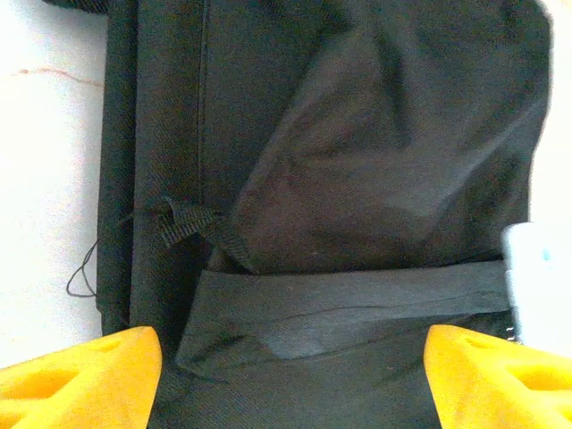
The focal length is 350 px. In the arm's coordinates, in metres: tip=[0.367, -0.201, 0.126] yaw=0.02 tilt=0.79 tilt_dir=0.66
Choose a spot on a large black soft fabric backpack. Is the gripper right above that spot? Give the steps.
Large black soft fabric backpack: pixel (316, 161)
Going straight down, the gripper lands at: (221, 312)
Error right in the image ≈ 0.043 m
Error up in the image ≈ 0.056 m
Image right, in the arm's axes = (cos(yaw), sin(yaw)) = (cos(0.02), sin(0.02)) = (1.000, 0.020)
Image up, in the arm's axes = (-sin(yaw), cos(yaw)) = (-0.020, 1.000)
Move = error right * image right + error up * image up = 0.043 * (1.000, 0.020) + 0.056 * (-0.020, 1.000) = (0.042, 0.057) m
New position = tip + move = (0.367, -0.201) + (0.042, 0.057) = (0.409, -0.144) m
Distance to move = sqrt(0.042^2 + 0.057^2) = 0.071 m
Lined up (within 0.02 m)? 0.071 >= 0.02, so no
